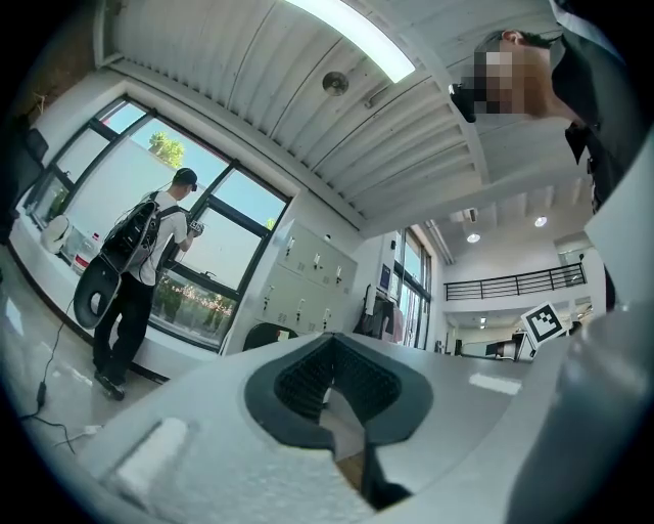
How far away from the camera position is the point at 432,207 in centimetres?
166.3

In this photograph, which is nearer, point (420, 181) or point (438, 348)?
point (420, 181)

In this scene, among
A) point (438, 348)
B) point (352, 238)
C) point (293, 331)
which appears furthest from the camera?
point (438, 348)

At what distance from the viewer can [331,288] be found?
4.844 feet

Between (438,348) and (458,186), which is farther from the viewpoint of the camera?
(438,348)

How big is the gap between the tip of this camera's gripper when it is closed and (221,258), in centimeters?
184.4

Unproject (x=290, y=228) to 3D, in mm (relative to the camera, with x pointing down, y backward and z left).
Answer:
(-240, -1290, 340)

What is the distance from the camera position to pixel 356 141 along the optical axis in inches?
58.74

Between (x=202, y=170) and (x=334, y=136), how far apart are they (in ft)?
5.47

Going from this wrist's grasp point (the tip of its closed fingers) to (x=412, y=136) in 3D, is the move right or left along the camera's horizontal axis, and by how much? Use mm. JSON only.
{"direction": "right", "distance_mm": 833}

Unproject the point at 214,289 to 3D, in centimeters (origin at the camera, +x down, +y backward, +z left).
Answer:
(34.5, -139.6, 123.3)

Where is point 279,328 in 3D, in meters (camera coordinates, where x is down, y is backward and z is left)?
(0.533, -1.063, 0.380)

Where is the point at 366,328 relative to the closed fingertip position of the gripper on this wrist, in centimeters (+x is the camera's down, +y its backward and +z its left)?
(94.7, -191.1, -49.4)

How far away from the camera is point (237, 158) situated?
1.66m

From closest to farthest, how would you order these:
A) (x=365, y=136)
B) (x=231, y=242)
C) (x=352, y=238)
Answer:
(x=365, y=136) → (x=231, y=242) → (x=352, y=238)

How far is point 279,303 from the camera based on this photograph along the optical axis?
44.10 inches

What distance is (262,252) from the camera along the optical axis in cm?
177.1

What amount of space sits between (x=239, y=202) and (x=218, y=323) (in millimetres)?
1465

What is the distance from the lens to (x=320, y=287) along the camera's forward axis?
1.40 m

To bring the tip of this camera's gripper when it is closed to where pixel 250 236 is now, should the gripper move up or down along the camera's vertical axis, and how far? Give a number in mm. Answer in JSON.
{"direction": "up", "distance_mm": 293}

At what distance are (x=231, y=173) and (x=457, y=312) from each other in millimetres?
8437

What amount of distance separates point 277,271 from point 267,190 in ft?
4.74

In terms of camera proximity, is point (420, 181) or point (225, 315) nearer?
point (225, 315)

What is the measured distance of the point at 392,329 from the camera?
2.05 metres

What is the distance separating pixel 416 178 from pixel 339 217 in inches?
48.73

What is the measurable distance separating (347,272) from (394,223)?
3.686 ft

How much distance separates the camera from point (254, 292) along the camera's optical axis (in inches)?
46.37
